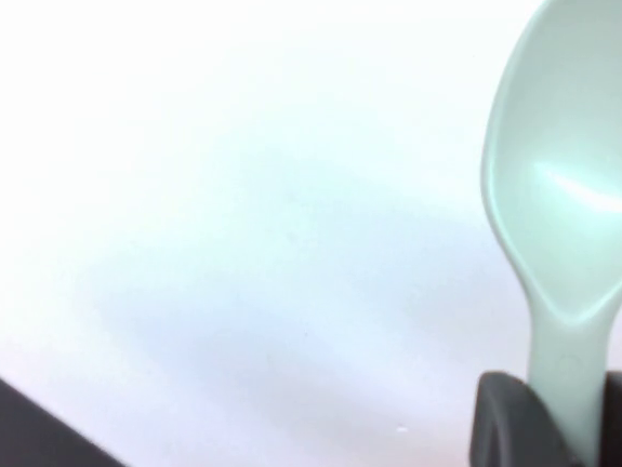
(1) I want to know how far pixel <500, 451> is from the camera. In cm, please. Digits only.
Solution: 9.2
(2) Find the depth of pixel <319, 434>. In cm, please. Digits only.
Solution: 33.5
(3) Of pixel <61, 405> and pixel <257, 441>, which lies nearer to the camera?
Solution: pixel <257, 441>
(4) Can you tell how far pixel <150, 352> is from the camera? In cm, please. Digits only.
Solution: 37.5
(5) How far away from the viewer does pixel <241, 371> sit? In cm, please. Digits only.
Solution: 34.7
